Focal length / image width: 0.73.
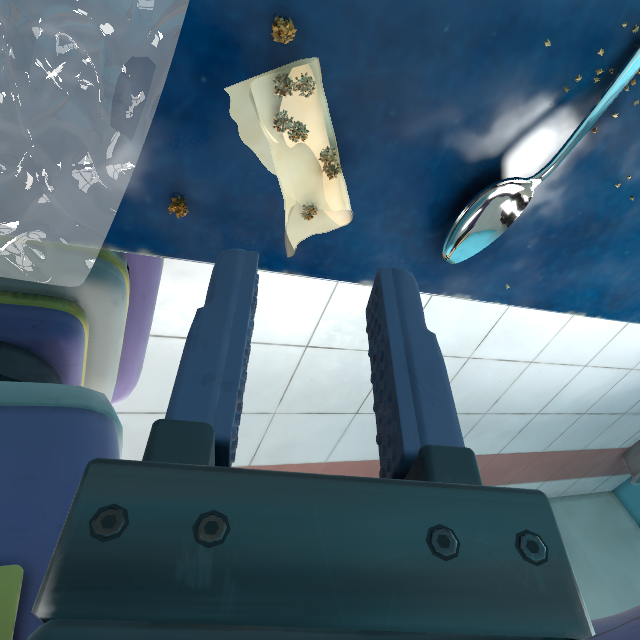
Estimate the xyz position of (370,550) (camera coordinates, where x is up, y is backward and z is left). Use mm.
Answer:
(-31, -63, -7)

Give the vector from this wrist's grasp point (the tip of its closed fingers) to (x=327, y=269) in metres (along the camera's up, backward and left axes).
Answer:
(0.012, -0.078, -0.005)

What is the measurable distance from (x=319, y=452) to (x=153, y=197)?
166.9 cm

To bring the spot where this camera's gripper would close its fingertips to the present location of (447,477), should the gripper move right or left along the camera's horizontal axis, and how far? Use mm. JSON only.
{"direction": "right", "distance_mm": 23}

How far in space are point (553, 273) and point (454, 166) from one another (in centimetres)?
10.2

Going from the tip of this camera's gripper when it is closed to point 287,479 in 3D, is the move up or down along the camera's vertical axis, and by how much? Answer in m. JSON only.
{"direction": "down", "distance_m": 0.033}

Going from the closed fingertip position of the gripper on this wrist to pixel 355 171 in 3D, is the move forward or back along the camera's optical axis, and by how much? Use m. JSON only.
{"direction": "forward", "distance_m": 0.049}

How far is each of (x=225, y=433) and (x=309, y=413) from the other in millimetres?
1501

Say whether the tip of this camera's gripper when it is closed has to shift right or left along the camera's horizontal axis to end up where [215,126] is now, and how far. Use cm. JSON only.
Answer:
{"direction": "left", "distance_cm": 3.2}

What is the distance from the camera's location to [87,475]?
0.07 metres

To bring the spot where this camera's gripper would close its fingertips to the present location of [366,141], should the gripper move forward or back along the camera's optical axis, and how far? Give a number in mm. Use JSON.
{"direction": "forward", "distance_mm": 42}

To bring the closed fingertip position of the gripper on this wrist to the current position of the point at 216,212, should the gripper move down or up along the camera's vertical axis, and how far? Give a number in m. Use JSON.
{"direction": "up", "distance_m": 0.029}

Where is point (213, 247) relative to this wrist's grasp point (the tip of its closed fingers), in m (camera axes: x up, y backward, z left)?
(0.018, -0.054, 0.040)

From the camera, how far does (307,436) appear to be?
1.65 m

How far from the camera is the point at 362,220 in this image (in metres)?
0.20

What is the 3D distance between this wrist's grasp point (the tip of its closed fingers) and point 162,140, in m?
0.07

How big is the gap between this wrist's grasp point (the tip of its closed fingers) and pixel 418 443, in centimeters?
5.7

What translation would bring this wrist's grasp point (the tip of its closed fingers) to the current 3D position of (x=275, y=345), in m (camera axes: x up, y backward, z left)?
(-0.080, -1.162, 0.120)

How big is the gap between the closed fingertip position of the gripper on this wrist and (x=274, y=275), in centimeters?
100.7

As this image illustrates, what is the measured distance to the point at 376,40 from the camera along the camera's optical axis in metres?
0.15
